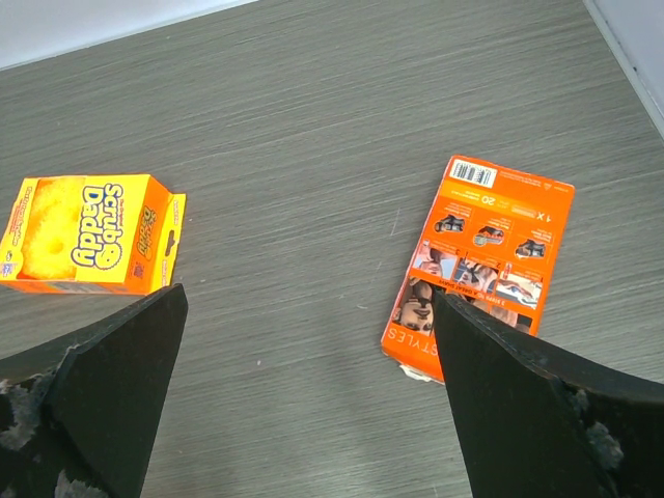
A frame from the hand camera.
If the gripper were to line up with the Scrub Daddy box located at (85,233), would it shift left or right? Compared with the jaws, the Scrub Daddy box is off to the left.
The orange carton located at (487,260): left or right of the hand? With the gripper as reference, the orange carton sits to the right.
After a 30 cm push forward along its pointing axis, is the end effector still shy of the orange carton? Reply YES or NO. NO
